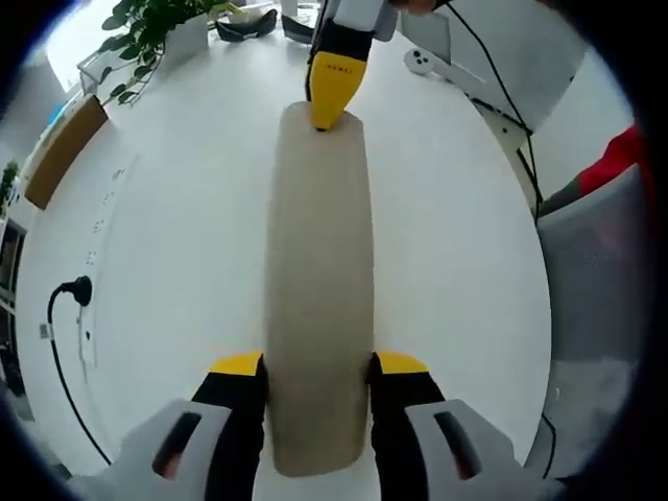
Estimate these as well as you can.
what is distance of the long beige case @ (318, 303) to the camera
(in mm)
96 mm.
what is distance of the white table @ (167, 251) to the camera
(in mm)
168 mm.
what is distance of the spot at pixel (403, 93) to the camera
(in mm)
269 mm.
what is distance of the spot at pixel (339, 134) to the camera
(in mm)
117 mm.
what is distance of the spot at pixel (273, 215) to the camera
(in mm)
106 mm.
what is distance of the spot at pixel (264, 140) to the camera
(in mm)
213 mm.
